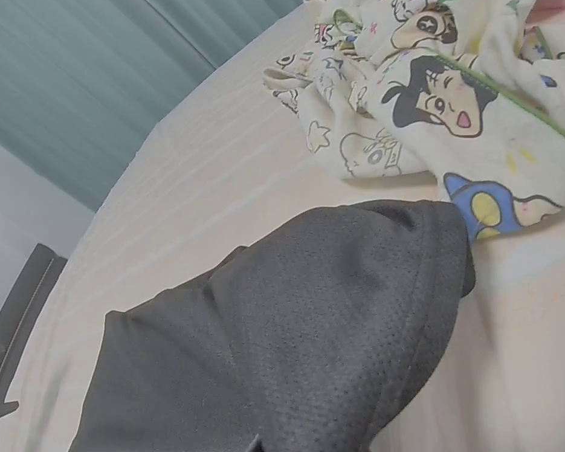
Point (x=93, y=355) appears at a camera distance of 33 cm.
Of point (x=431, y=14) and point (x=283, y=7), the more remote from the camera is point (x=283, y=7).
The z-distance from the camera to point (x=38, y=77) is 157 cm.
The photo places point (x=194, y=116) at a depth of 79 cm.
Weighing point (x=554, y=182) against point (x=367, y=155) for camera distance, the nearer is point (x=554, y=182).
